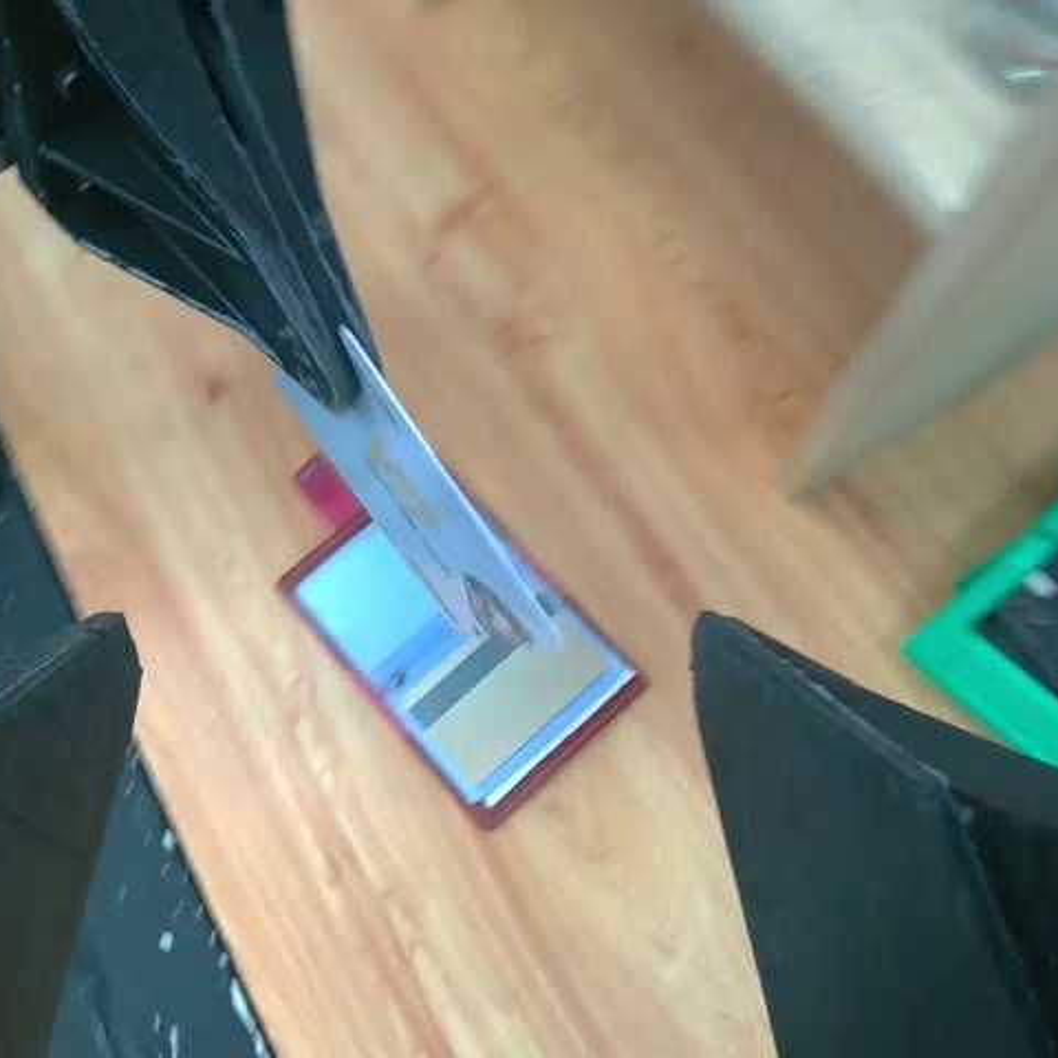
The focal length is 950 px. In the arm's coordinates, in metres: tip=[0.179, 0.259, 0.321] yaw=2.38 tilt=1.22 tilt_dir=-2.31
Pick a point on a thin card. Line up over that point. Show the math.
Thin card: at (419, 508)
Where the gripper would land: (458, 785)
Offset right in the picture ≈ 0.002 m
Offset up in the picture ≈ 0.046 m
Picture right, in the arm's axes = (cos(yaw), sin(yaw)) = (cos(2.38), sin(2.38)) = (-0.724, 0.690)
Picture up, in the arm's axes = (-sin(yaw), cos(yaw)) = (-0.690, -0.724)
Move = offset right * picture right + offset up * picture up = 0.002 * (-0.724, 0.690) + 0.046 * (-0.690, -0.724) = (-0.033, -0.032) m
Target = tip + move = (0.179, 0.259) + (-0.033, -0.032) = (0.146, 0.227) m
Distance to move = sqrt((-0.033)^2 + (-0.032)^2) = 0.046 m
Lined up before moving (within 0.02 m)? 0.046 >= 0.02, so no
